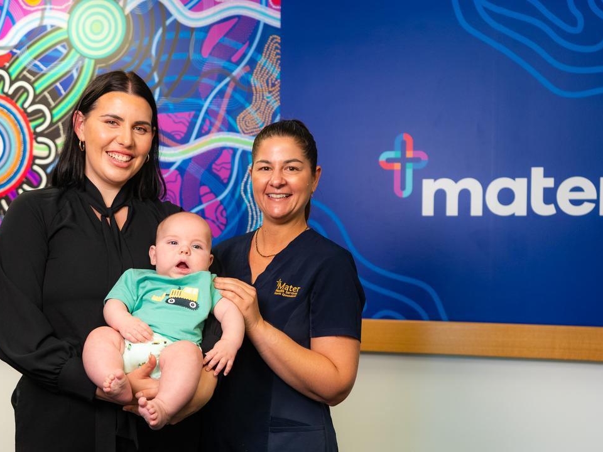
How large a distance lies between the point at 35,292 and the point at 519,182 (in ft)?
6.31

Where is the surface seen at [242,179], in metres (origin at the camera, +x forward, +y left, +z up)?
(2.85, 0.27, 0.21)

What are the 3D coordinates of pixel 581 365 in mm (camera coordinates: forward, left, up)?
(2588, -1153, -573)

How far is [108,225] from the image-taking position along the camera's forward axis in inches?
66.1

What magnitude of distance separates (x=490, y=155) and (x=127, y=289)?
168 centimetres

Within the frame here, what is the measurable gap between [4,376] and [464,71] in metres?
2.56

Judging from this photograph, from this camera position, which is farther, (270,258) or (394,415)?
(394,415)

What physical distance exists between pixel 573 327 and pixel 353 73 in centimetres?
140

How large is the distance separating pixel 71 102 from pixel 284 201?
1638 millimetres

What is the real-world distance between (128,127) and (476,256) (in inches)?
61.7

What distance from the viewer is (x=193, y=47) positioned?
2883 millimetres

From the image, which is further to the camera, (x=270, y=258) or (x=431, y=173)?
(x=431, y=173)

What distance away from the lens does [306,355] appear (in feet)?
5.31

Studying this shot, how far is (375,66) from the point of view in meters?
2.74

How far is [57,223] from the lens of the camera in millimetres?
1601

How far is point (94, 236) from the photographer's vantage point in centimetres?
164

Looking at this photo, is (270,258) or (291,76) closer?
(270,258)

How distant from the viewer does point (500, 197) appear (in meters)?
2.62

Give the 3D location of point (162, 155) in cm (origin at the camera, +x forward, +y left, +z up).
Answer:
(293, 64, 33)

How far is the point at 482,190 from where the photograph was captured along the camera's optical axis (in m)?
2.63

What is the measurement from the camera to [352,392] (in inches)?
108
